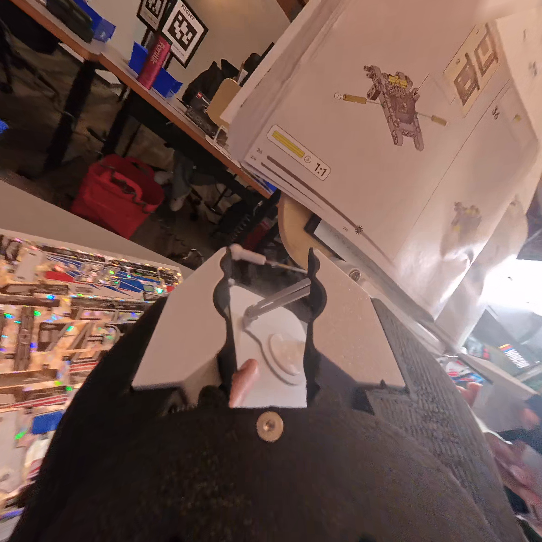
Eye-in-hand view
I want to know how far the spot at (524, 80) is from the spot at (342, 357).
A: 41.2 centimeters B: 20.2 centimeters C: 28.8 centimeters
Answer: A
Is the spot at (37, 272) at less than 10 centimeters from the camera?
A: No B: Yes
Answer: A
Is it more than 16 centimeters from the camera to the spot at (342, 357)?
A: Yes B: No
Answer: B
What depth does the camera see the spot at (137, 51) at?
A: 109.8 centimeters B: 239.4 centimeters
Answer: A
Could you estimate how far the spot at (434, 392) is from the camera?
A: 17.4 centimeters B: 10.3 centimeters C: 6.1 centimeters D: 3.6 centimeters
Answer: C
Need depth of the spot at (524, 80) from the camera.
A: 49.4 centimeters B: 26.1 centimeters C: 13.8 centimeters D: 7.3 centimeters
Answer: B
